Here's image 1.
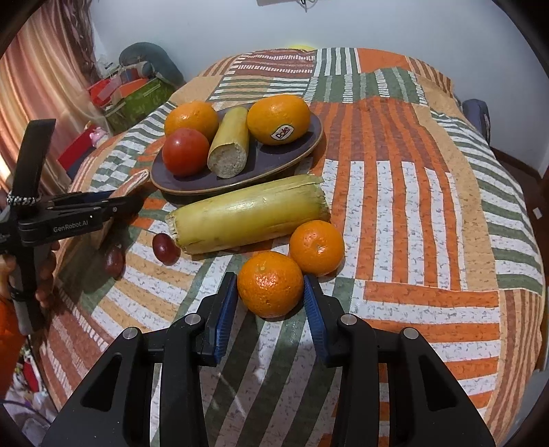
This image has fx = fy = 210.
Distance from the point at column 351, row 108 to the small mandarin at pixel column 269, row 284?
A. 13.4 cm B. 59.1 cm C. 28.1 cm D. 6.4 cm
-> C
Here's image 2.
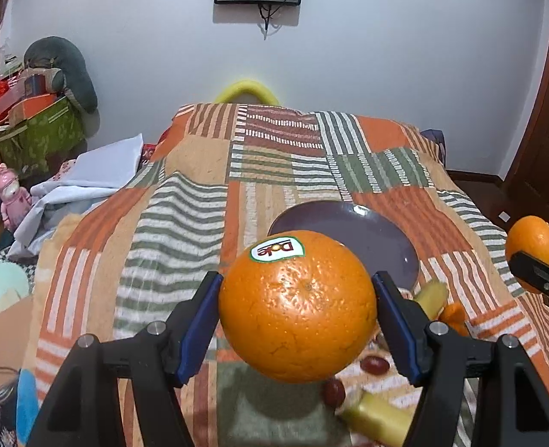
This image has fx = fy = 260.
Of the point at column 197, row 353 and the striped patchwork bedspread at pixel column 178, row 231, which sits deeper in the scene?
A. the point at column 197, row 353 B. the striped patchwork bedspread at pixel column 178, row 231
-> B
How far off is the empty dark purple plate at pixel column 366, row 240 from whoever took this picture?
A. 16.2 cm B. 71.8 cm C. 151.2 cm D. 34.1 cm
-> D
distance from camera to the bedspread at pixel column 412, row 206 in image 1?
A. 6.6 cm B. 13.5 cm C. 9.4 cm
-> B
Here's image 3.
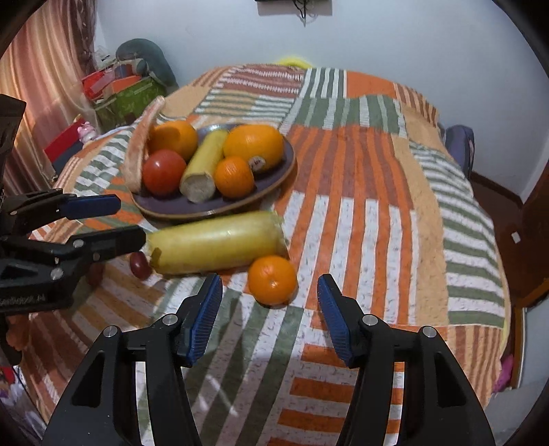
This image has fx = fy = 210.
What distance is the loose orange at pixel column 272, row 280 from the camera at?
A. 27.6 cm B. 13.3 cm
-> B
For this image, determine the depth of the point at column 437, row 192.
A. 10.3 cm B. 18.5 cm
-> B
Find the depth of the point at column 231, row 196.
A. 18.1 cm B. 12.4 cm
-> A
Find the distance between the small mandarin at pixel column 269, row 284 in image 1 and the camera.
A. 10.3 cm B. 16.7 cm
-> A
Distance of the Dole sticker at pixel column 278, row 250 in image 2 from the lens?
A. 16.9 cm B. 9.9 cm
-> B
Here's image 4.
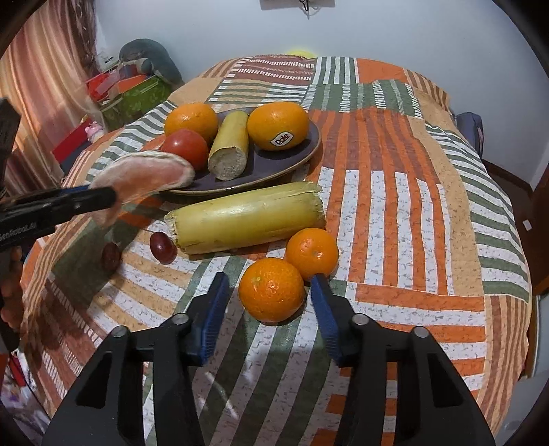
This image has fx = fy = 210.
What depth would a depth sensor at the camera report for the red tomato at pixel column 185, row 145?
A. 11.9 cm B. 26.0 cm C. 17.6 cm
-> C
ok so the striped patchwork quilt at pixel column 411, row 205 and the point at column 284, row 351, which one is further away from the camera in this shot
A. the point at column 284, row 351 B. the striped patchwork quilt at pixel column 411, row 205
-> B
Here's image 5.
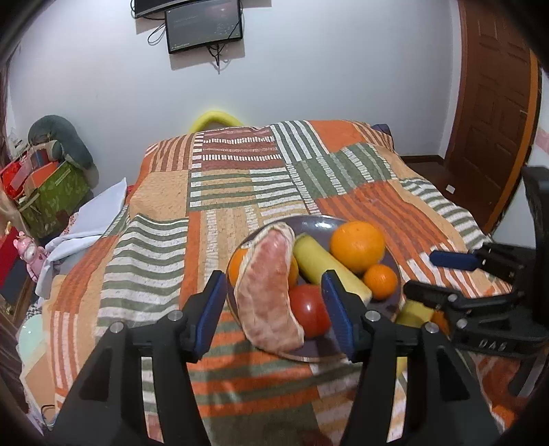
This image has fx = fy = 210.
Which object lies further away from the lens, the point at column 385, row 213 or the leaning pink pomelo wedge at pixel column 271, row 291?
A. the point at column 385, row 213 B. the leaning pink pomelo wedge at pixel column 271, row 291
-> A
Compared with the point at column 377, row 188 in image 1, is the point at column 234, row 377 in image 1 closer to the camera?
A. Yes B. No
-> A
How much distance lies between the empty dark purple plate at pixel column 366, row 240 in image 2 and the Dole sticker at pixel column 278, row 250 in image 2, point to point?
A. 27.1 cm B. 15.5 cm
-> A
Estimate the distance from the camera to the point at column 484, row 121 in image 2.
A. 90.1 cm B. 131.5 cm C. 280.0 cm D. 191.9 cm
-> B
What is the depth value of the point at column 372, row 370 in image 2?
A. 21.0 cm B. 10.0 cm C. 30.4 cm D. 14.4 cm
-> A
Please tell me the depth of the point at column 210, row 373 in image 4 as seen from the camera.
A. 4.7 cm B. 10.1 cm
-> B
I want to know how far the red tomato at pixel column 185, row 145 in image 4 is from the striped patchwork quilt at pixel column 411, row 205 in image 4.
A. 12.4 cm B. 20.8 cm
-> B
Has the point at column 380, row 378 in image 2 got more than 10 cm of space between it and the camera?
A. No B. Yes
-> B
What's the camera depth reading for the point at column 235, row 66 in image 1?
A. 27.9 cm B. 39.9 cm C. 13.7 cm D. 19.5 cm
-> B
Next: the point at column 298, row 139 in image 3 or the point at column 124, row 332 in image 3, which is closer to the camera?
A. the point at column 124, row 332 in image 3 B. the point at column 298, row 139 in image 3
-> A
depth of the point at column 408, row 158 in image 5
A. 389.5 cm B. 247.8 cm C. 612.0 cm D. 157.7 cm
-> D
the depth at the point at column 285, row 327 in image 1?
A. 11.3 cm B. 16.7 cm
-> A
